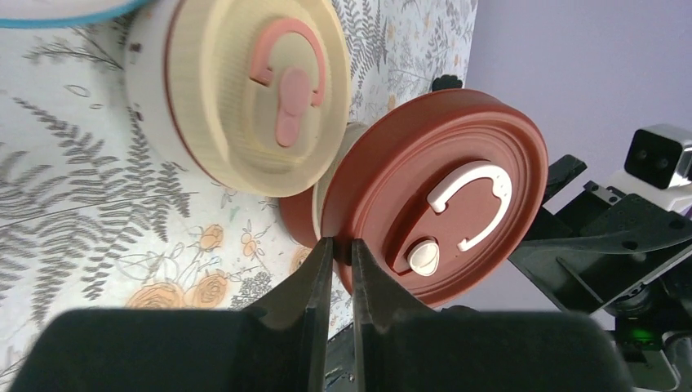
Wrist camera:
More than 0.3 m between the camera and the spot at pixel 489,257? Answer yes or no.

No

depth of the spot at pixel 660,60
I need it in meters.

Roughly 0.594 m from the viewpoint.

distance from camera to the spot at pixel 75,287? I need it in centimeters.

The depth is 17.0 cm.

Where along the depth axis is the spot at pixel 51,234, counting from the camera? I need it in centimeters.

It's about 15.7 cm away.

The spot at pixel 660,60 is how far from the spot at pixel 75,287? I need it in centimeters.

84.0 cm

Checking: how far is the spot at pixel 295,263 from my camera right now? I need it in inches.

It's roughly 12.7 in from the lens.

